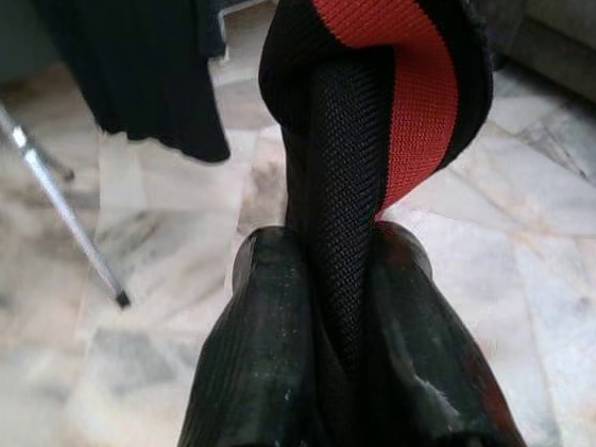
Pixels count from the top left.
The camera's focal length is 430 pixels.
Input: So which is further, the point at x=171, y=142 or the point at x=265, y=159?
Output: the point at x=265, y=159
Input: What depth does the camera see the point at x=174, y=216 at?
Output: 101.1 cm
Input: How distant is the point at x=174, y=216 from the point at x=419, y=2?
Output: 99.9 cm
